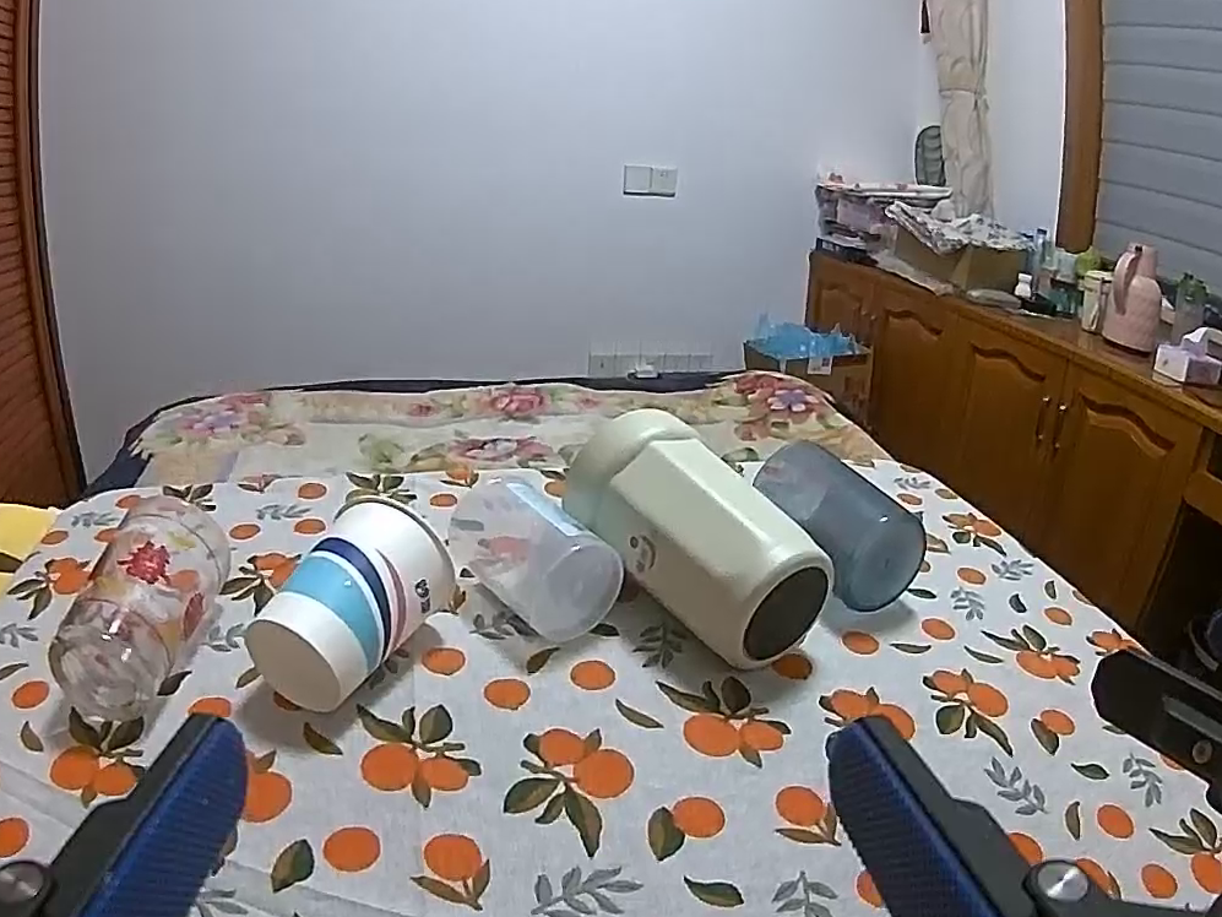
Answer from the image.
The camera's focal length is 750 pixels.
If only the right half of the picture were blacked out, would the paper cup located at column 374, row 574 be mostly blacked out too?
No.
Turning the image 90 degrees clockwise, in which half would the paper cup land, top or bottom?
Top.
